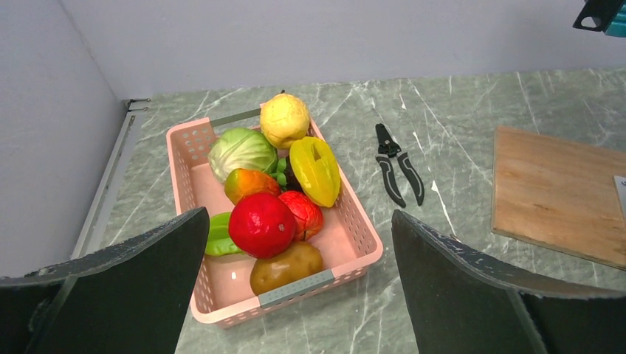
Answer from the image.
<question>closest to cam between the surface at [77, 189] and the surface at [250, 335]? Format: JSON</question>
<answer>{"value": "surface at [250, 335]"}</answer>
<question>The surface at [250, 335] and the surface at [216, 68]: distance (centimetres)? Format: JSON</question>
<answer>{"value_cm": 48.7}</answer>
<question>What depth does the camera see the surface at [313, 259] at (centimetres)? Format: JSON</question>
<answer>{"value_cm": 37.7}</answer>
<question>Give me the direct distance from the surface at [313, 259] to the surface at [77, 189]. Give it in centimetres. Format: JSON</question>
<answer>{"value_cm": 40.6}</answer>
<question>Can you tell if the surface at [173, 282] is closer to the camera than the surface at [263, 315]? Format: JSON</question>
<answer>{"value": true}</answer>
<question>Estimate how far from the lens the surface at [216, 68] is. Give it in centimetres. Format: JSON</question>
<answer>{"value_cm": 62.4}</answer>
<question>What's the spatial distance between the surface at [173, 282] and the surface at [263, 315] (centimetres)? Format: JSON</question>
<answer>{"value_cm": 30.4}</answer>
